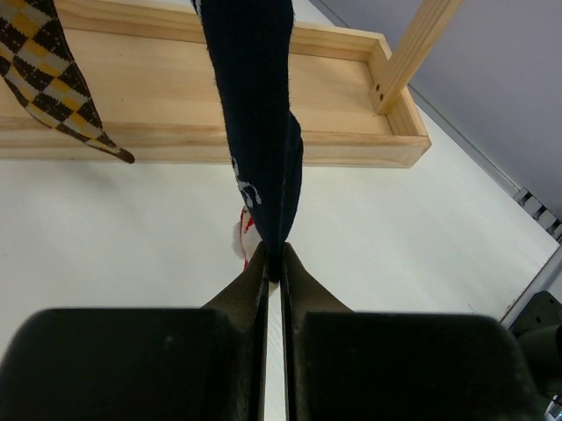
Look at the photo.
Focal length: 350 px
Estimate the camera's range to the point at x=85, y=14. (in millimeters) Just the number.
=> 452
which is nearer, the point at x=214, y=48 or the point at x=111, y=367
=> point at x=111, y=367
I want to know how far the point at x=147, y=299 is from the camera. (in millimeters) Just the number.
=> 329
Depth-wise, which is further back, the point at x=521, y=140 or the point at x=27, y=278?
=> point at x=521, y=140
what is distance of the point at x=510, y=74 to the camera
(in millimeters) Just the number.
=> 546
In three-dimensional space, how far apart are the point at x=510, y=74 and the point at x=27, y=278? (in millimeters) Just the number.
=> 703
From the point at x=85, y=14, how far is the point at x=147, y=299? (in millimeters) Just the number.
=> 390
